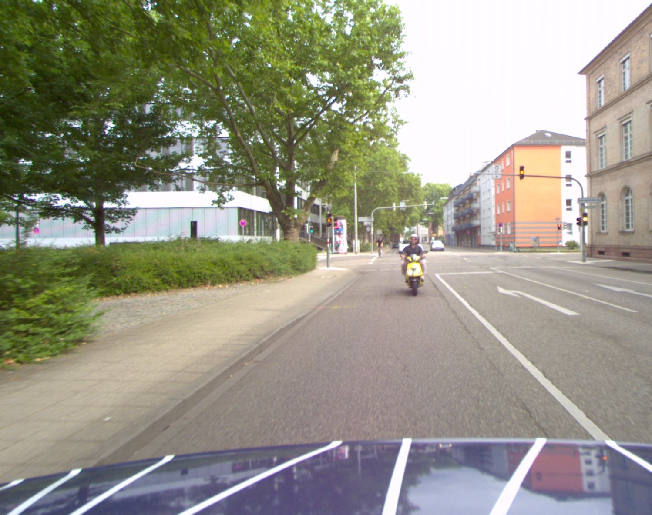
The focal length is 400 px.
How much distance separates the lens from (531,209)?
41.0m

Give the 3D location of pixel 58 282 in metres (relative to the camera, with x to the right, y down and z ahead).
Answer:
(-3.32, 0.31, 5.98)

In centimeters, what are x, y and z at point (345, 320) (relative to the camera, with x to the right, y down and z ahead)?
(50, 132, 850)

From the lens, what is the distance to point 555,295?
9.88 meters

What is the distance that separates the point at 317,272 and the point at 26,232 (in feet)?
49.1

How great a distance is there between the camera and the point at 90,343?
6.40 m

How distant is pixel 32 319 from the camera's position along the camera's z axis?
5662 mm

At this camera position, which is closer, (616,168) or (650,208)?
(650,208)

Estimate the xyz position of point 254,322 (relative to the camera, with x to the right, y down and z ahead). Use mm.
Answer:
(-1305, 1299, 8466)

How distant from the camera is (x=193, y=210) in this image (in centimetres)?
4606

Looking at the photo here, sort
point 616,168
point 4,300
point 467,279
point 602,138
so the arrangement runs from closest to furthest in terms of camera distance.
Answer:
1. point 4,300
2. point 467,279
3. point 616,168
4. point 602,138

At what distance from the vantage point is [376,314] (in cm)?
892

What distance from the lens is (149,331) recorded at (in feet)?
26.6

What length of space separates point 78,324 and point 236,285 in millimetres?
8562

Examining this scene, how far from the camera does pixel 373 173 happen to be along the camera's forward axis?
49541mm

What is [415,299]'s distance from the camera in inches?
431

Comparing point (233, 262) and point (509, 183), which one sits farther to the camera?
point (509, 183)

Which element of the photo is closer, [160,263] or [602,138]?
[160,263]

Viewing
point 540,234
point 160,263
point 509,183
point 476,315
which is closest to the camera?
point 476,315

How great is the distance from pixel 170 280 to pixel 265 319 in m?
5.58

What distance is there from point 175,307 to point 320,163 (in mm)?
11750

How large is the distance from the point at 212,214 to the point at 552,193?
1482 inches

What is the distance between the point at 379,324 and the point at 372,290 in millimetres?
5415
